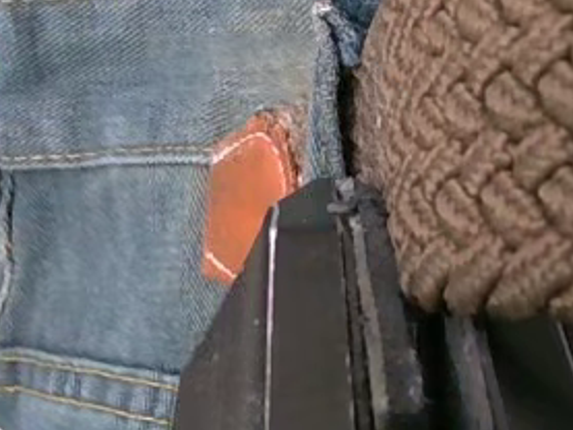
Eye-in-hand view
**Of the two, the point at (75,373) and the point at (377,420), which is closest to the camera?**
point at (377,420)

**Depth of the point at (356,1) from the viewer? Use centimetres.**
11.2

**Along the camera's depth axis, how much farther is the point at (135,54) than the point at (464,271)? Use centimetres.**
10.4

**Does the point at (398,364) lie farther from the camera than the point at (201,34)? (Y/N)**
N

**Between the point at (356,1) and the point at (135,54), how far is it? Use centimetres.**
6.9

